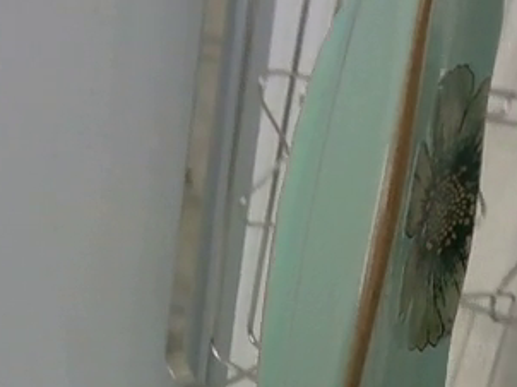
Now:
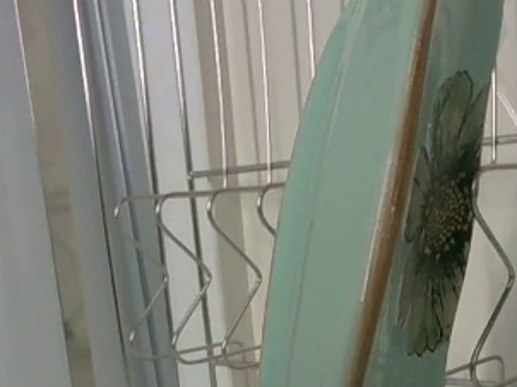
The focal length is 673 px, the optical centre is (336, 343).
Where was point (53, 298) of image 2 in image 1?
[157, 129]
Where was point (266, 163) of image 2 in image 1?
hidden
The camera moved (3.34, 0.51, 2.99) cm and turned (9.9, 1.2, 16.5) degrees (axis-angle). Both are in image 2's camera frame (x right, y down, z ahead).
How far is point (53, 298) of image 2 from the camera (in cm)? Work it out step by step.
Match in image 1: (157, 129)
Lens distortion: small
With the camera's turn undone = (157, 129) rotated by (-9.9, -1.2, -16.5) degrees = (112, 308)
Parallax in x = 112 − 53 = 59 px
Pixels from centre = 112 − 336 = -224 px
Depth = (focal length × move right − pixels from centre × move ahead) / parallax = (673 × 3.34 − (-224) × 2.99) / 59 = (2247.82 − (-669.76)) / 59 = 2917.58 / 59 = 49.5 cm
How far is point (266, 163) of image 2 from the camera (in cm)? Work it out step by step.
Match in image 1: hidden, so can't triangulate
Depth by eye ≈ 39.3 cm
